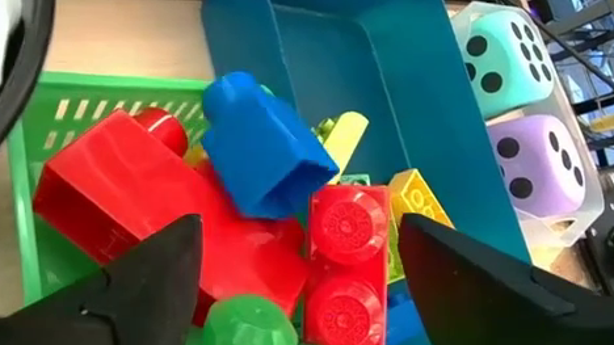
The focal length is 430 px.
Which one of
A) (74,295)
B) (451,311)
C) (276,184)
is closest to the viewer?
(74,295)

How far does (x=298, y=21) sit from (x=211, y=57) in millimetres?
96

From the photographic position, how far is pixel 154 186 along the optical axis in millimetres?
145

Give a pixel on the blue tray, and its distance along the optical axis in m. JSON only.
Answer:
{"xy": [371, 37], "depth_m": 0.371}

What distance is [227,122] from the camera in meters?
0.153

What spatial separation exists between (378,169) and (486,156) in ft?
0.254

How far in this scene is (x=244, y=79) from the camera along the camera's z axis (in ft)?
0.524

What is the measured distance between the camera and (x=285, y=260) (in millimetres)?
157

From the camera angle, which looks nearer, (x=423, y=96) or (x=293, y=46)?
(x=293, y=46)

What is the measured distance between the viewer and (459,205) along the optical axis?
33.8 cm

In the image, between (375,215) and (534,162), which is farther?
(534,162)

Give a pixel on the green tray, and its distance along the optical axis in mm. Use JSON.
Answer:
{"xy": [30, 260], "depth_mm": 122}

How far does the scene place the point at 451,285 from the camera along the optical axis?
86mm

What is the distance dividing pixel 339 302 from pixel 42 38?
12.0cm

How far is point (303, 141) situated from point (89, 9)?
146 mm

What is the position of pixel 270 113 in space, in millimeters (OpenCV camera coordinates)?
(-13, -21, 149)

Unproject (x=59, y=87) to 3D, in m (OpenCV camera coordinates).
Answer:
(-0.086, -0.030, 0.140)

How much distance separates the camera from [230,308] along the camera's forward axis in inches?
4.89

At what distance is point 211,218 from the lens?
151mm
